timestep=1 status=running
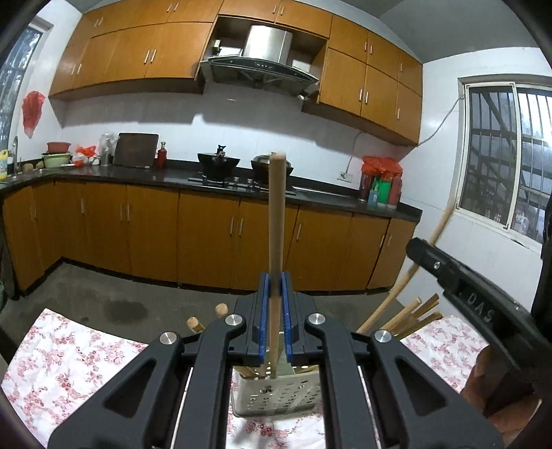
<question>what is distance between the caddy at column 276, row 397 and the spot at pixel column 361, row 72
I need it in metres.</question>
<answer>It comes to 2.02 m.</answer>
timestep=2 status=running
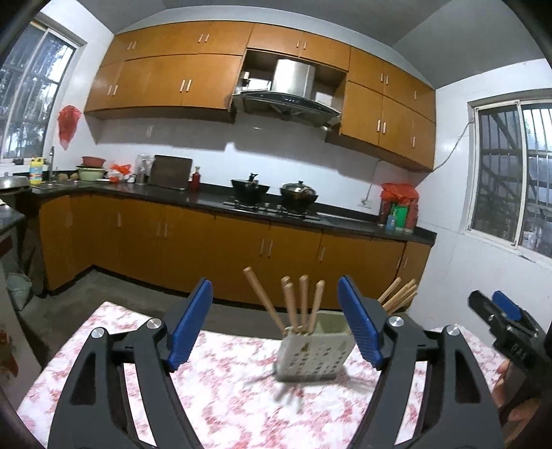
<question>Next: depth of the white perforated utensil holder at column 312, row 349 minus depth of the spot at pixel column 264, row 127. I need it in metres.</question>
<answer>Roughly -1.56 m.</answer>
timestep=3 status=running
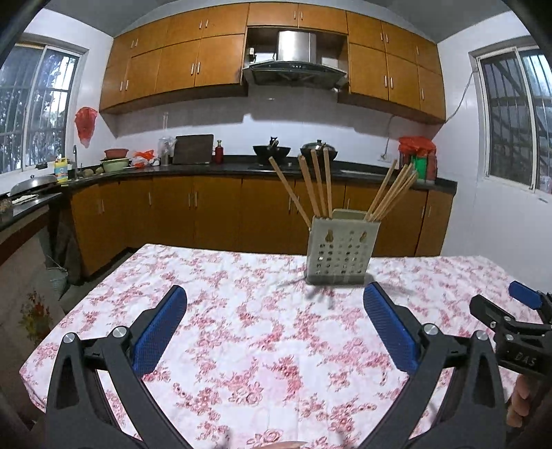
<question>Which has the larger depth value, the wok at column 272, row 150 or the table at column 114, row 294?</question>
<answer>That's the wok.</answer>
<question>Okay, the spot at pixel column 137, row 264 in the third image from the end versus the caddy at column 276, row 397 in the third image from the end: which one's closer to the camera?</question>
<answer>That would be the caddy at column 276, row 397 in the third image from the end.</answer>
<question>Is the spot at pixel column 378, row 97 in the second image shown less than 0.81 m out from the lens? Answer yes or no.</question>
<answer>No</answer>
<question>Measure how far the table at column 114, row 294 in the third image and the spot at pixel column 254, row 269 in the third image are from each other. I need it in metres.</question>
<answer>Best guess: 0.31 m.</answer>
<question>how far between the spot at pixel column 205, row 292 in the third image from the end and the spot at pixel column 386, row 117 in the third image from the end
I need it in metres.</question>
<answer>That's roughly 2.07 m.</answer>
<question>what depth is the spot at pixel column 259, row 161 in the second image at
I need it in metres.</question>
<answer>I'd estimate 1.92 m.</answer>
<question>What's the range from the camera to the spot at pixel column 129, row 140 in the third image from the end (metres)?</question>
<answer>It's about 1.44 m away.</answer>
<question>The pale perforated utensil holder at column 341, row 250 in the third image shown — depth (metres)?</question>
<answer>It's about 0.40 m away.</answer>
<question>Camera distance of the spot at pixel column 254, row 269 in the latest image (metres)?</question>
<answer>0.47 m, roughly.</answer>
